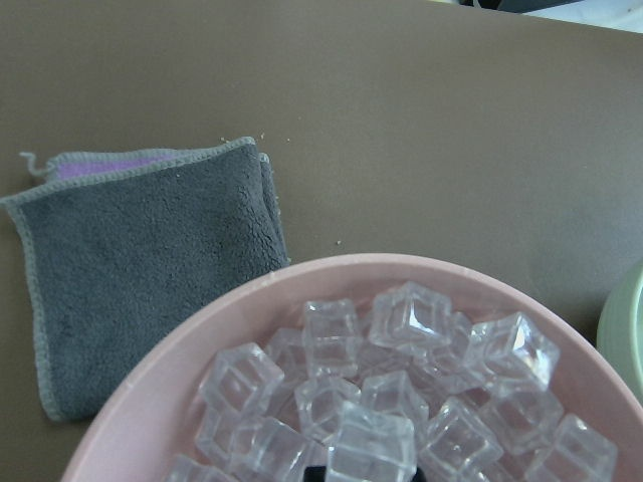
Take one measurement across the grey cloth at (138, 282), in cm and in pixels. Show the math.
Physical size: about 14.4 cm
Opposite edges: (33, 307), (284, 249)
Apparent size = sqrt((284 - 33)^2 + (307 - 249)^2) = 258 px
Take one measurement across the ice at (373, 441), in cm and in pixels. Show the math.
Physical size: about 2.7 cm
Opposite edges: (334, 441), (413, 441)
Apparent size = 413 - 334 = 79 px
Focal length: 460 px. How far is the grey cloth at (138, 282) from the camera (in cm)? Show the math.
Depth = focal length * physical size / apparent size = 460 * 14.4 / 258 = 25.7 cm
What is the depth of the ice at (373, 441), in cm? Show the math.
Depth = focal length * physical size / apparent size = 460 * 2.7 / 79 = 15.7 cm
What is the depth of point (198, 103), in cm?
31.8
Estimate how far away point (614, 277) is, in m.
0.307
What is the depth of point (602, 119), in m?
0.349
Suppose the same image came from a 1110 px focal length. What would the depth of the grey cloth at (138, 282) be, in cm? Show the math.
Depth = focal length * physical size / apparent size = 1110 * 14.4 / 258 = 62.0 cm
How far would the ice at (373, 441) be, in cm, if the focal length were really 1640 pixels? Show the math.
Depth = focal length * physical size / apparent size = 1640 * 2.7 / 79 = 56.1 cm
